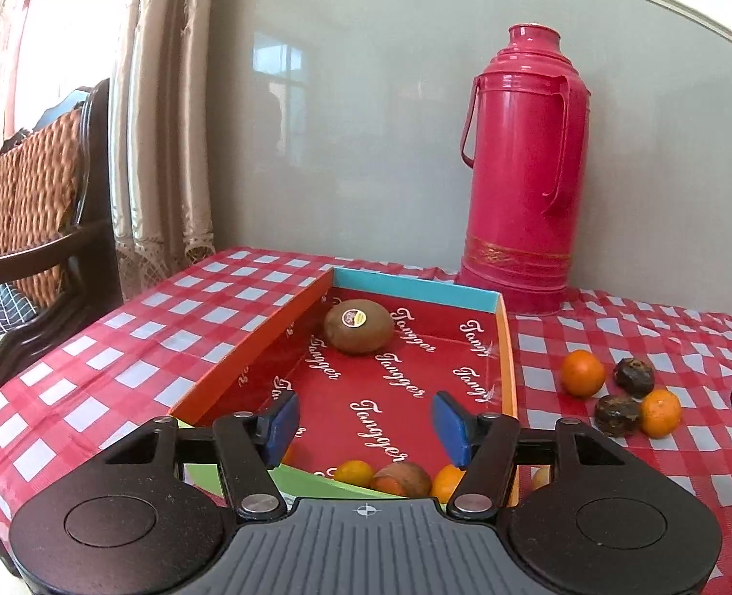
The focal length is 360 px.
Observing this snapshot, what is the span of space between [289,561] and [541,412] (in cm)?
26.5

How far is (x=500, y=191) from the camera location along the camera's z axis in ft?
1.274

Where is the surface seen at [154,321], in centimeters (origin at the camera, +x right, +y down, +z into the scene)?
(-24.1, 2.5, 36.2)

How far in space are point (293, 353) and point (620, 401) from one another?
272 millimetres

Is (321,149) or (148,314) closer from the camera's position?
(148,314)

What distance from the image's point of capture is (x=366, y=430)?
23.6 centimetres

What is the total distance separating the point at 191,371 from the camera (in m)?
0.287

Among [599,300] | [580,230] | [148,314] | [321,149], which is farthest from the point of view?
[321,149]

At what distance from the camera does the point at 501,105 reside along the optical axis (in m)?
0.352

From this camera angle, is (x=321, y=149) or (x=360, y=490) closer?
(x=360, y=490)

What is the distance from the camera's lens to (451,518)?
2.24 inches

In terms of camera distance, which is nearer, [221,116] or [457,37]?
[457,37]

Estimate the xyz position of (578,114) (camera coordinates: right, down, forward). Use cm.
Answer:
(21.4, -18.8, 28.8)

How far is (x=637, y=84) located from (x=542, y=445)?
0.619 meters

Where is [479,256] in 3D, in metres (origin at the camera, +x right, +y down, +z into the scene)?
(0.142, -0.051, 0.437)

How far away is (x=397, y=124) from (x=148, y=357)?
18.81 inches

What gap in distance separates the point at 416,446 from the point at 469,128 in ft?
1.416

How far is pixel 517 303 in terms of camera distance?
0.413 m

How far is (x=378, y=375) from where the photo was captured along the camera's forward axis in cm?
29.7

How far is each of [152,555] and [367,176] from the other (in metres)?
0.585

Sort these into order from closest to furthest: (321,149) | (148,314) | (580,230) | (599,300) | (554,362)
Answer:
(554,362)
(148,314)
(599,300)
(580,230)
(321,149)

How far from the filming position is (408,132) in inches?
20.77

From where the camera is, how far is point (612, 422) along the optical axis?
21.4 centimetres
